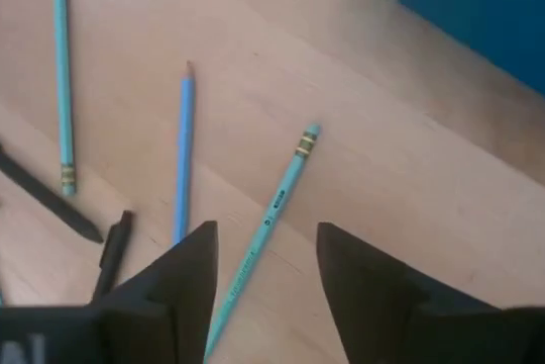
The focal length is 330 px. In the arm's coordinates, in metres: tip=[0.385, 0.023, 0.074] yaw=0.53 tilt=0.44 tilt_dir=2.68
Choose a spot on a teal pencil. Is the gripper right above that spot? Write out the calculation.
Teal pencil: pixel (277, 206)
Going straight down, the gripper lands at: (299, 213)
Offset right in the picture ≈ -0.013 m
Offset up in the picture ≈ 0.004 m
Picture right, in the arm's axes = (cos(yaw), sin(yaw)) = (cos(0.53), sin(0.53)) = (0.863, 0.506)
Picture up, in the arm's axes = (-sin(yaw), cos(yaw)) = (-0.506, 0.863)
Move = offset right · picture right + offset up · picture up = -0.013 · (0.863, 0.506) + 0.004 · (-0.506, 0.863) = (-0.013, -0.003) m
Target = tip + move = (0.385, 0.023) + (-0.013, -0.003) = (0.372, 0.020) m
Length of the move = √((-0.013)² + (-0.003)²) = 0.013 m
Lined up (within 0.02 m)? 0.013 < 0.02, so yes
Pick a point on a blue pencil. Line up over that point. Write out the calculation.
Blue pencil: pixel (183, 152)
Going straight down, the gripper lands at: (299, 213)
Offset right in the picture ≈ -0.069 m
Offset up in the picture ≈ 0.036 m
Picture right, in the arm's axes = (cos(yaw), sin(yaw)) = (cos(0.53), sin(0.53)) = (0.863, 0.506)
Picture up, in the arm's axes = (-sin(yaw), cos(yaw)) = (-0.506, 0.863)
Move = offset right · picture right + offset up · picture up = -0.069 · (0.863, 0.506) + 0.036 · (-0.506, 0.863) = (-0.078, -0.004) m
Target = tip + move = (0.385, 0.023) + (-0.078, -0.004) = (0.307, 0.019) m
Length of the move = √((-0.078)² + (-0.004)²) = 0.078 m
Already lined up (within 0.02 m)? 0.078 ≥ 0.02, so no
